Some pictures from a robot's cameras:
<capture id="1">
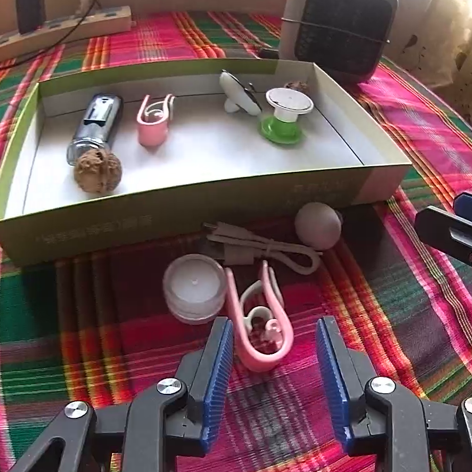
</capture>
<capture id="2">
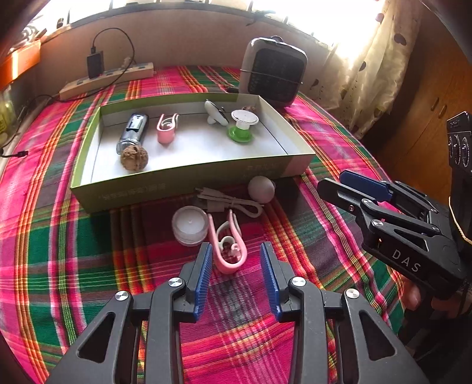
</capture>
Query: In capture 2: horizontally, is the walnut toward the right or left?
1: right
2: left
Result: 2
